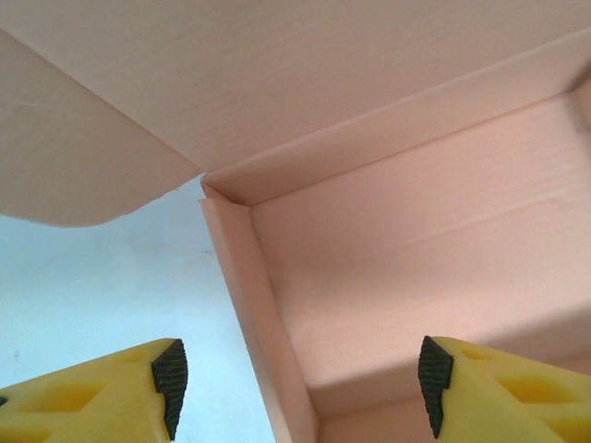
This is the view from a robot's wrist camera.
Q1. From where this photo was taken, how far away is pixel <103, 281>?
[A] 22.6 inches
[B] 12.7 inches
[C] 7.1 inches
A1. C

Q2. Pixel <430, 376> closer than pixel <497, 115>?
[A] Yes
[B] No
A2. A

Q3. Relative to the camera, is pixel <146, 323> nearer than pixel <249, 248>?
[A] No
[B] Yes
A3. A

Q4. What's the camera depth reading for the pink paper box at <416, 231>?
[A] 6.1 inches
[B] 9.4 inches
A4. A

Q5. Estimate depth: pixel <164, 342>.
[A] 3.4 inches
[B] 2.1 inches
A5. A

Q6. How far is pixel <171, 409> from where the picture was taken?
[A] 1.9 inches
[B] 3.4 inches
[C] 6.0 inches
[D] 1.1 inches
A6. B

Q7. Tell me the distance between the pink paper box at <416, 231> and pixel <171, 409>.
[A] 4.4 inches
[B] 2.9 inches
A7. A

